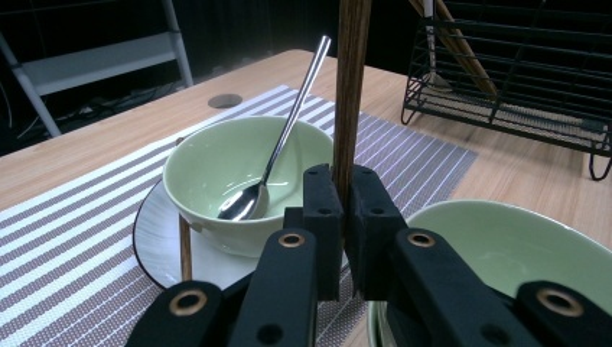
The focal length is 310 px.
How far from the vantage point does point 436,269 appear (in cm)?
6.1

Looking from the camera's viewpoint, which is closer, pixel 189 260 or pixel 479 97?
pixel 189 260

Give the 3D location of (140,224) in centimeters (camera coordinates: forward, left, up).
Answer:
(23.1, 12.3, -3.7)

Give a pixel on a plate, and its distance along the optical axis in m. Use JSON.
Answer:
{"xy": [155, 242], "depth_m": 0.230}

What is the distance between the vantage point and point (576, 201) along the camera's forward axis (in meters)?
0.287

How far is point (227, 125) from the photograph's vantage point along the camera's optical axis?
25.5 cm

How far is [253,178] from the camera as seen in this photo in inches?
10.79

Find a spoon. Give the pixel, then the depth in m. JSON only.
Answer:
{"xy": [285, 136], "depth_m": 0.256}

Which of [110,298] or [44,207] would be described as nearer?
[110,298]

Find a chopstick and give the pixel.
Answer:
[351,87]

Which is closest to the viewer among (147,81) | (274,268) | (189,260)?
(274,268)

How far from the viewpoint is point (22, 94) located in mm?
1478

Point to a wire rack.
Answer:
[520, 80]

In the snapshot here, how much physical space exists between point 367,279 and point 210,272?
172 mm

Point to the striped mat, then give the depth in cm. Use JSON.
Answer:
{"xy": [65, 239], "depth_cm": 25.6}

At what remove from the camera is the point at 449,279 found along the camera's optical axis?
0.190ft

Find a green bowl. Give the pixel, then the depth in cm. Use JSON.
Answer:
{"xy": [217, 166], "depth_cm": 25.5}

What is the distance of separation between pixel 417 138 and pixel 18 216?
40.9cm

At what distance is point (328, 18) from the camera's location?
139.3 cm

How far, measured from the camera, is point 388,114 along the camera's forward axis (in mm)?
419

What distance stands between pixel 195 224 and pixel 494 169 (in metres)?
0.297

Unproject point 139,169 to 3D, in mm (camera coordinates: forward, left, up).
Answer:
(329, 177, 5)

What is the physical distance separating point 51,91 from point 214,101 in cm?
146.2
